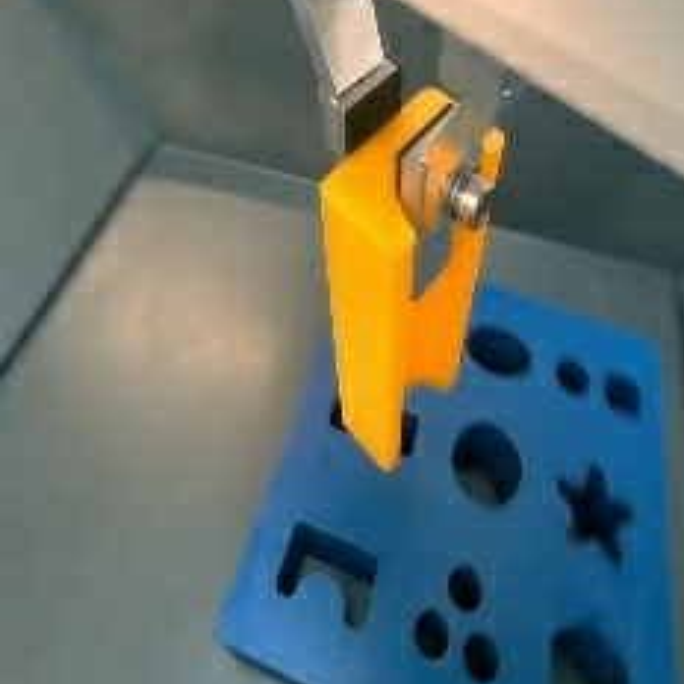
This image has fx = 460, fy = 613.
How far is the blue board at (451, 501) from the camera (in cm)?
27.6
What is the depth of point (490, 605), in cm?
24.8
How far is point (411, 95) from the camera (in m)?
0.41
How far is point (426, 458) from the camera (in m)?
0.29
